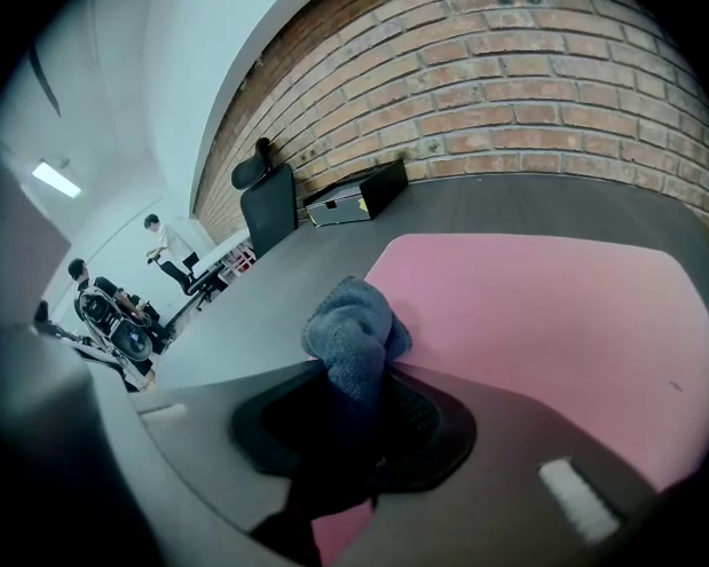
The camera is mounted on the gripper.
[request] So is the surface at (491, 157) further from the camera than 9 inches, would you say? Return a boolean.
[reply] True
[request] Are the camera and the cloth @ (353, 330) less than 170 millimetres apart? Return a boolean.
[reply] True
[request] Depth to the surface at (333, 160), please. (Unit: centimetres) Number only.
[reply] 55.7
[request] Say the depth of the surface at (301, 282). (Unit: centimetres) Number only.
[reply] 27.3
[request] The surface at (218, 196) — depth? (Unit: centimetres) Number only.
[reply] 135.4
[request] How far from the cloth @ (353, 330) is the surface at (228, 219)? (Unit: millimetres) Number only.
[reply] 2134
